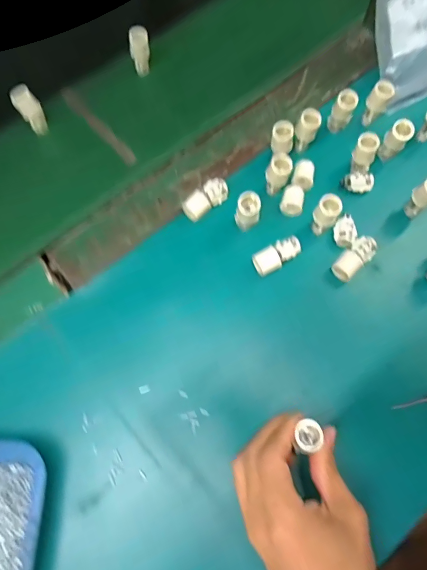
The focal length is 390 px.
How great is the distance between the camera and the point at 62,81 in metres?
0.690

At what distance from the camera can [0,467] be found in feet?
0.936

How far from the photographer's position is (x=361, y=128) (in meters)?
0.409

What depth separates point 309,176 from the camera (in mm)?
361

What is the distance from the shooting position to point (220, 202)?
1.197ft

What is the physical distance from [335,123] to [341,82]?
7.3 cm

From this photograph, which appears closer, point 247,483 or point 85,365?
point 247,483

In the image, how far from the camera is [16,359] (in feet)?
1.027

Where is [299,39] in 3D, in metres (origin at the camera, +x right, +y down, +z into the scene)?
(0.140, -0.401, 0.632)

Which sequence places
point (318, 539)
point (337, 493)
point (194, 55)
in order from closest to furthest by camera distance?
point (318, 539) → point (337, 493) → point (194, 55)

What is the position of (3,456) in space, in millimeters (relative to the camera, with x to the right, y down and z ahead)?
(-156, 127, 287)

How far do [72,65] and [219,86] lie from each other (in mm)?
264

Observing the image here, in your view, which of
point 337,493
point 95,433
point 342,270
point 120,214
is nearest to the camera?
point 337,493

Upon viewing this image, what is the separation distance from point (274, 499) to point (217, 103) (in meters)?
0.690

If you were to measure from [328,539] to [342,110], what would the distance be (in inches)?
13.53

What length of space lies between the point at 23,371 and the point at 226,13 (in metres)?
0.652

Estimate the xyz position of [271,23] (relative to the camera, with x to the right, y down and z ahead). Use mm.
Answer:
(96, -431, 639)

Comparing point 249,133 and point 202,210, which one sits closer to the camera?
point 202,210

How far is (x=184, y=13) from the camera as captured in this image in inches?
26.10

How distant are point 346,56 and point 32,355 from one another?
443mm

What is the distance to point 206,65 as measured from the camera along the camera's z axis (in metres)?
0.705

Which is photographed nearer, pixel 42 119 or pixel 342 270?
pixel 342 270

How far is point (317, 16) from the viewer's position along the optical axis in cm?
59.5
